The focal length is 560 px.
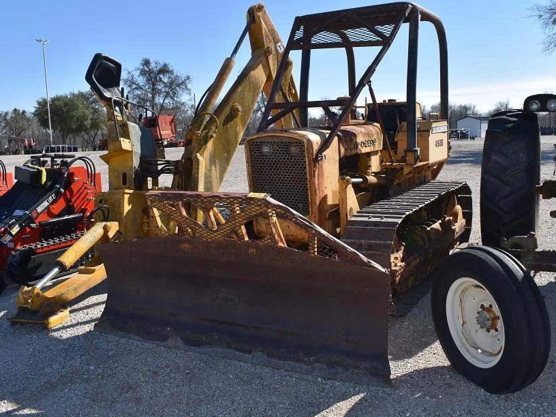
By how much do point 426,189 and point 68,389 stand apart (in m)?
3.85

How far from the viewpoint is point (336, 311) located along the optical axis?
391 cm

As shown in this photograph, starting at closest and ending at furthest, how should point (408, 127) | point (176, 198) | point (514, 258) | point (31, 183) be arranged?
point (514, 258), point (176, 198), point (408, 127), point (31, 183)

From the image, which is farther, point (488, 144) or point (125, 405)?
point (488, 144)

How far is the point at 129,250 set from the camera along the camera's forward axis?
4.73 meters

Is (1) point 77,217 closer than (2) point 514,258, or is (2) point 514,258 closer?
(2) point 514,258

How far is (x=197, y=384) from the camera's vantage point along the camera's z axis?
3989 millimetres

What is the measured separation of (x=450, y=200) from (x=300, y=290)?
10.5 feet

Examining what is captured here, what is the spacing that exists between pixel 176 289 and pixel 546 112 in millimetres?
4329

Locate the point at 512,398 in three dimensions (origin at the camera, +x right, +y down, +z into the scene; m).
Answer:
(1.50, 1.21, 3.52)

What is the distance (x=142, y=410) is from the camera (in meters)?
3.67

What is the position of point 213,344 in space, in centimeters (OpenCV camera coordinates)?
(-48, 102, 424)

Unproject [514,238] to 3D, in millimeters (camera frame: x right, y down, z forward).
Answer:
(1881, 241, 4367)

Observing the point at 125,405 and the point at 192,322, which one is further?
the point at 192,322

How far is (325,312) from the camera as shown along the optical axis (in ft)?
12.9

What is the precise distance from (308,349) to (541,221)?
6.99 metres

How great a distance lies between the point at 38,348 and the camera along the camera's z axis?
4.79m

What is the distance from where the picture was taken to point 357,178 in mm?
5355

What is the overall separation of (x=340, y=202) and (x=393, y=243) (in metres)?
0.76

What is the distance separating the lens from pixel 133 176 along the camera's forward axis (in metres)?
6.33

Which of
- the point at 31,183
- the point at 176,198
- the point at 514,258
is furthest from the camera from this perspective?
the point at 31,183

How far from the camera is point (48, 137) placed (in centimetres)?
6625

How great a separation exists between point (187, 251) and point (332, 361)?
141 cm
